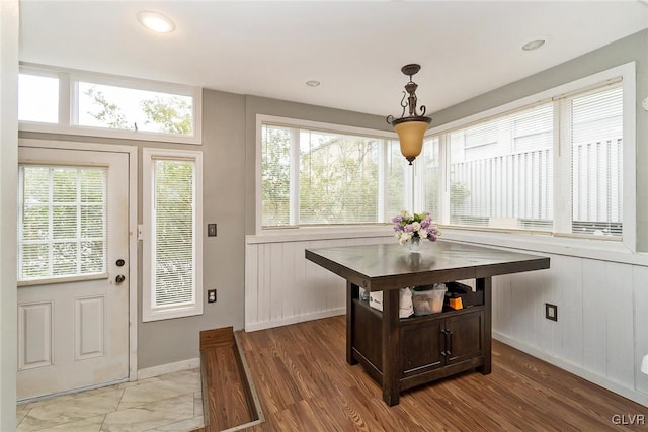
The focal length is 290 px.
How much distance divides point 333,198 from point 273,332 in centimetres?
167

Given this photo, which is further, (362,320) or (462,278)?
(362,320)

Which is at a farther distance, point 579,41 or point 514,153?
point 514,153

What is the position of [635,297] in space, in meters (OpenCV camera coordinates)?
(2.13, 0.56, 1.96)

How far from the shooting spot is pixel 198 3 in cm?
168

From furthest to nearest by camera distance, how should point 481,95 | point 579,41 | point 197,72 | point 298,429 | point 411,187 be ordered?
point 411,187 → point 481,95 → point 197,72 → point 579,41 → point 298,429

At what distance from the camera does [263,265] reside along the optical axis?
312 cm

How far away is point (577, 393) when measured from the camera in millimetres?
2018

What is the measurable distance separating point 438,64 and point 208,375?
3.33 metres

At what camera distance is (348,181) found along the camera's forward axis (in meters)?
3.67

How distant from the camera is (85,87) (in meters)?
2.56

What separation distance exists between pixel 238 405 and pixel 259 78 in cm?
275

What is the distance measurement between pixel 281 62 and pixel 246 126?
905mm

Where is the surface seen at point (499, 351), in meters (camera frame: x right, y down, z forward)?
(1.59, 1.23, 2.61)

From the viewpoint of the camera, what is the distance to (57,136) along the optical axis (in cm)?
244

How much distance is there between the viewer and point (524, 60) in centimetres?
232

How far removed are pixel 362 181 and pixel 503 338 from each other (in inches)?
89.7

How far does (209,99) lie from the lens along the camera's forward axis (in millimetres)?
2912

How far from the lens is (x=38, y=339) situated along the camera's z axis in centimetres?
242

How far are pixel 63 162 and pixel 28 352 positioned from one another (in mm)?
1611

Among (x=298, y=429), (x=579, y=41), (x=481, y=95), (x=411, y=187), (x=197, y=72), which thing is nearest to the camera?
(x=298, y=429)

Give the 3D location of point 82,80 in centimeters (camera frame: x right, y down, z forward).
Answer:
(-214, -120, 254)

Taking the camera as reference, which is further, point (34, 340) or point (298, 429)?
point (34, 340)
